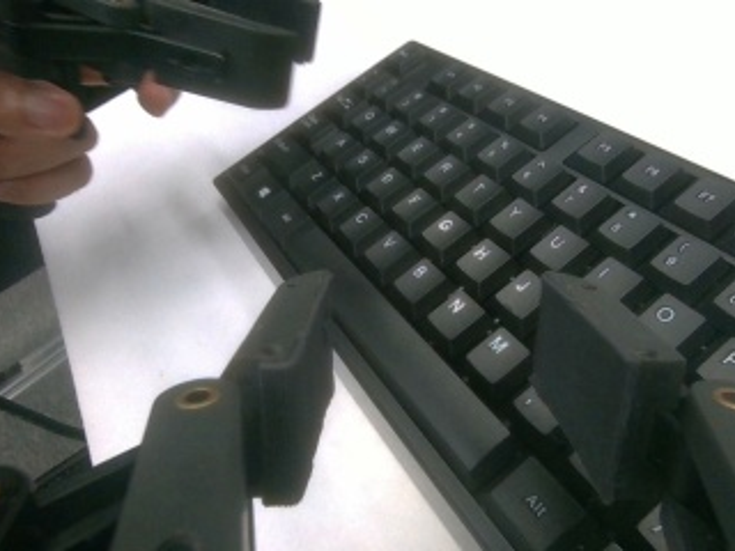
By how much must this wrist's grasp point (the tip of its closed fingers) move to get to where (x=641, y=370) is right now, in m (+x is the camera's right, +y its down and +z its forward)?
(0.024, 0.007, -0.046)

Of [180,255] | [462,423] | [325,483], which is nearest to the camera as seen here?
[462,423]

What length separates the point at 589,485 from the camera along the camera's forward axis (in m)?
0.113

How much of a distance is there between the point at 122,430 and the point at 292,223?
0.102m

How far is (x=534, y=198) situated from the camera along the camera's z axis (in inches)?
6.65

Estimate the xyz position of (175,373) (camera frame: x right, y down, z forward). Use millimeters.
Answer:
(-75, 39, 200)

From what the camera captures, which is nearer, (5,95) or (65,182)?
(5,95)

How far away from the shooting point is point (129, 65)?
0.144 meters

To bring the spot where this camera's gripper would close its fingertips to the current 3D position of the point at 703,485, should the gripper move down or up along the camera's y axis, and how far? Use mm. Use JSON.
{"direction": "down", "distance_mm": 20}

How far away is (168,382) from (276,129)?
153 mm

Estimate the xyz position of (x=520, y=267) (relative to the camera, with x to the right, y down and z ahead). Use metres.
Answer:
(0.048, -0.003, 0.156)

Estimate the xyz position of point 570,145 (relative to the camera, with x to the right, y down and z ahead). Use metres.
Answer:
(0.074, -0.048, 0.179)

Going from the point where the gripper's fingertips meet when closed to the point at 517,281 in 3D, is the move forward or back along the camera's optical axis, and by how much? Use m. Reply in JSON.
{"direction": "forward", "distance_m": 0.038}

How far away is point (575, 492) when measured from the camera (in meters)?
0.116

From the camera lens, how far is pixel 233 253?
0.232 metres

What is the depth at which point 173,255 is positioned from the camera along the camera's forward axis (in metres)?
0.245

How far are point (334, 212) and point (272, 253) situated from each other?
0.100 ft

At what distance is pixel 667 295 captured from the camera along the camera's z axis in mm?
131

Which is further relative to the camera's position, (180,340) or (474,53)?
(474,53)

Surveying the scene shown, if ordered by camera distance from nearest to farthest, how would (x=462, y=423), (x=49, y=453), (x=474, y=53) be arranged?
(x=462, y=423)
(x=474, y=53)
(x=49, y=453)

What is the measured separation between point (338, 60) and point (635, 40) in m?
0.168

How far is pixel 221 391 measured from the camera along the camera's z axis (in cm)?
6.9

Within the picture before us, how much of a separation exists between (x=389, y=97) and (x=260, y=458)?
195 mm

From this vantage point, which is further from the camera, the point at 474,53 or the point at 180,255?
the point at 474,53

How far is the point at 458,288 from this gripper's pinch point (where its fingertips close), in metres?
0.053

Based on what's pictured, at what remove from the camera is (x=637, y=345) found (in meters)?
0.070

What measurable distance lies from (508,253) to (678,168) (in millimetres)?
59
